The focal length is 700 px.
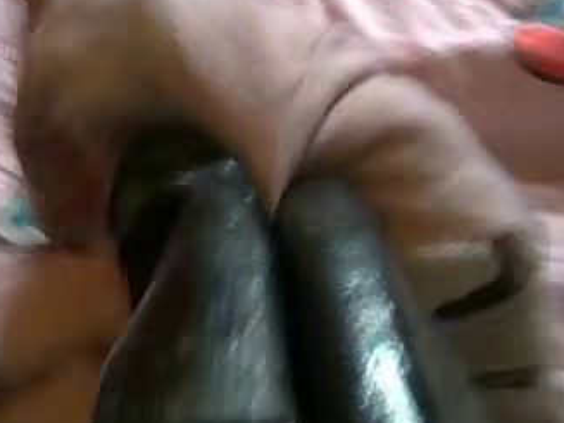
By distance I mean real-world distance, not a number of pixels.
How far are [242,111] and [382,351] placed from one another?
43mm

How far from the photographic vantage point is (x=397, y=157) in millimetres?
99

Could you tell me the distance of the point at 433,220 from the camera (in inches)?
3.85

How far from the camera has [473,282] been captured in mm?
99

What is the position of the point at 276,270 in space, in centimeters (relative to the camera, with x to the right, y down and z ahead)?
(-0.1, 0.6, 6.6)

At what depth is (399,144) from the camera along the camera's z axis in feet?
0.326

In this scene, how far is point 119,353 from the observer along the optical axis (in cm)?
6.2

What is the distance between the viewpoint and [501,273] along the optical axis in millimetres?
102

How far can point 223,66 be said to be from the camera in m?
0.096

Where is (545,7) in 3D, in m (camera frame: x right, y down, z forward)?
(0.198, -0.155, 0.531)

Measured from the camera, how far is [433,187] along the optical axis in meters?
0.099

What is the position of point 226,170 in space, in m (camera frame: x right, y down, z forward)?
(-0.007, -0.005, 0.080)

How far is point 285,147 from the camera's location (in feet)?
0.291
